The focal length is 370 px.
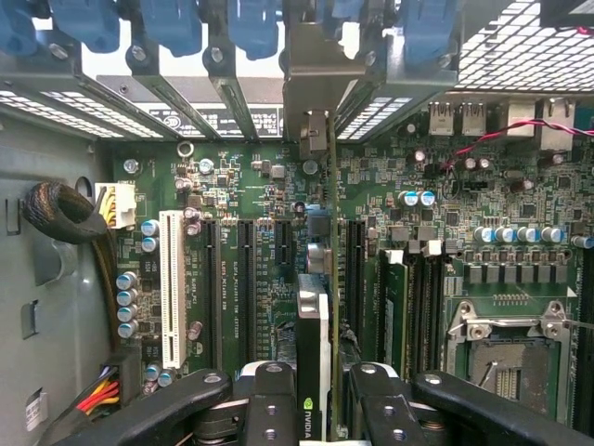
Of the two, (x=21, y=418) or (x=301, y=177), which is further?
(x=301, y=177)

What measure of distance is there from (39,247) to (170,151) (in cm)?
8.1

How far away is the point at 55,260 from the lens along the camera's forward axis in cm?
16.2

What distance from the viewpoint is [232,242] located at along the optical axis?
0.209m

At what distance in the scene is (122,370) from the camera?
0.189 m

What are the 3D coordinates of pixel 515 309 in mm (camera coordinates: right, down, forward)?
(132, 50, 217)

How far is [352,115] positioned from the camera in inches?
5.41

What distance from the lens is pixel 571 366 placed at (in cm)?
22.1

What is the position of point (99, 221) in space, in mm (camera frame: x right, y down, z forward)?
(-90, -3, 167)

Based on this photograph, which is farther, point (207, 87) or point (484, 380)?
point (484, 380)

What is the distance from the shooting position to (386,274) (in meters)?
0.203

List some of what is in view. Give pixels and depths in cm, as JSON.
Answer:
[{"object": "gpu", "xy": [315, 325], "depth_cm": 12.8}, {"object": "green motherboard", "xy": [261, 186], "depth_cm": 20.7}, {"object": "empty processor socket", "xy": [506, 363], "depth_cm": 21.8}]

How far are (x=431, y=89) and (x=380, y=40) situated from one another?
0.068ft

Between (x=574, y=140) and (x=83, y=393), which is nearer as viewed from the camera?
(x=83, y=393)

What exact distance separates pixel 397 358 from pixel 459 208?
0.303ft

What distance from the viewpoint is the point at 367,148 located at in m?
0.208

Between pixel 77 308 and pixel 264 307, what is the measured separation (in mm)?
96

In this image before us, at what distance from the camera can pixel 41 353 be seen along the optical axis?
0.156 meters
